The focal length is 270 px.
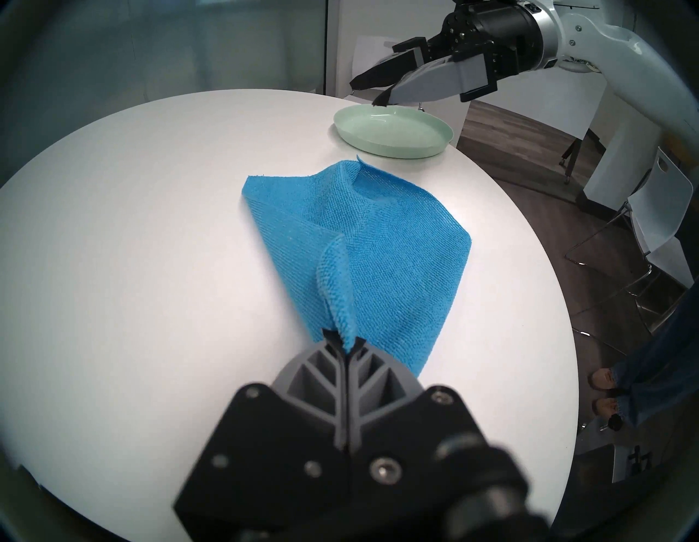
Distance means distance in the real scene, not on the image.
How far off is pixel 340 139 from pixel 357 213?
207 mm

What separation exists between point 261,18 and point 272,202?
1266 mm

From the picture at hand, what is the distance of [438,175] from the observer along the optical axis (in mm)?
333

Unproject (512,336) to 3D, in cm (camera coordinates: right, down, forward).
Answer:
(12.0, 4.9, 18.3)

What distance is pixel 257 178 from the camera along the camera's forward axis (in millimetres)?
283

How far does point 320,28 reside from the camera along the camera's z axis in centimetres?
140.0

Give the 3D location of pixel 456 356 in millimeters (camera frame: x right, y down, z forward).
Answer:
(72, 57, 171)

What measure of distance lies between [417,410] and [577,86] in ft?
9.241

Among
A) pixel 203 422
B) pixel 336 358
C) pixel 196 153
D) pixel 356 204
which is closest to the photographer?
pixel 336 358

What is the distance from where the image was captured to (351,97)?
1.546m

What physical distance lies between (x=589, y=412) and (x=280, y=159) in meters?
1.311

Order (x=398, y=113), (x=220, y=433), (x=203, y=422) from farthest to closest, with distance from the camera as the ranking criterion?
(x=398, y=113), (x=203, y=422), (x=220, y=433)

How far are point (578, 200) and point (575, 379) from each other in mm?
2391

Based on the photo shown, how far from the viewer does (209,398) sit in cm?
14.3

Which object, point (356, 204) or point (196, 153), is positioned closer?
point (356, 204)

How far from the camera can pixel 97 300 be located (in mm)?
176

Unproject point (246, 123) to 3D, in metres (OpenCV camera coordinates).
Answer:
(-0.168, -0.242, 0.413)

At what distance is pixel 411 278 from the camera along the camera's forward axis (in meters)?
0.204

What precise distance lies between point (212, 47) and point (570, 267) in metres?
1.994

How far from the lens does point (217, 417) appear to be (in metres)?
0.136

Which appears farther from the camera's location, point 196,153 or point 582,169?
point 582,169

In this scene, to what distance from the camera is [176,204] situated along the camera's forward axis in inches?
10.18
